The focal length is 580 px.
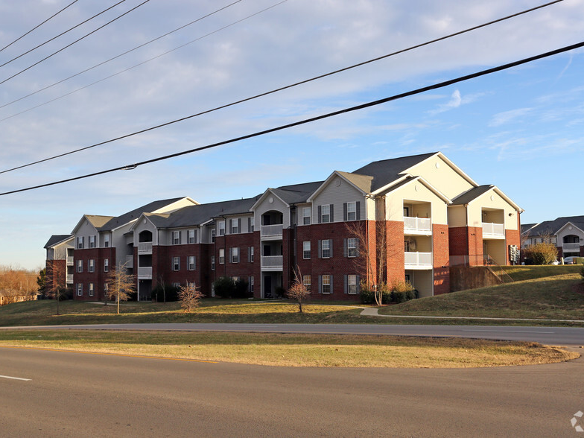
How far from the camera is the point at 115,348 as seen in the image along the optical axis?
1979 centimetres

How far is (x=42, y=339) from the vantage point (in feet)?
86.5

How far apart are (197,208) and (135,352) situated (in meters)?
49.6

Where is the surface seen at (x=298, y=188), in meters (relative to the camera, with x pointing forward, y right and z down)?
(55.97, 0.61, -2.96)

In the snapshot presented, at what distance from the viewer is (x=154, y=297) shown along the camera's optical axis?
200ft

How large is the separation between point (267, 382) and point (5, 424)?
4827mm

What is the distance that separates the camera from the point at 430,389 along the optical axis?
10433 millimetres

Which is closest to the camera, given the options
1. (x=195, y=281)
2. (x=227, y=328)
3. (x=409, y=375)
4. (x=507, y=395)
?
(x=507, y=395)

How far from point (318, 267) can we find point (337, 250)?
2346 mm

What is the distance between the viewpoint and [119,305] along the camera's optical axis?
5685cm

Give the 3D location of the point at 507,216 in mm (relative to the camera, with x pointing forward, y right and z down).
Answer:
(54651, 20183, -242)

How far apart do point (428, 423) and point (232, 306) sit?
36.0m

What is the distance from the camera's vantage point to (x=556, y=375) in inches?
473

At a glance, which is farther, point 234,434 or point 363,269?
point 363,269

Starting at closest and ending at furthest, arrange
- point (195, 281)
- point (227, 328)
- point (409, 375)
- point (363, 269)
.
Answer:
point (409, 375) < point (227, 328) < point (363, 269) < point (195, 281)

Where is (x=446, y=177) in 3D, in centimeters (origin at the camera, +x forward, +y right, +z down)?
(5230, 1385, -370)

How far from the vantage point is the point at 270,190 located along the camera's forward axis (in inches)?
1999

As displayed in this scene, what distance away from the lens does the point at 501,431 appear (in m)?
7.51

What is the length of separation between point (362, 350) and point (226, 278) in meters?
38.7

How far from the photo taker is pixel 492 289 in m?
36.7

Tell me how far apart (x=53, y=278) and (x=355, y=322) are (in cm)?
5433

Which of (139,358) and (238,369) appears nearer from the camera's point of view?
(238,369)

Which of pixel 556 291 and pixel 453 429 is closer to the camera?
pixel 453 429
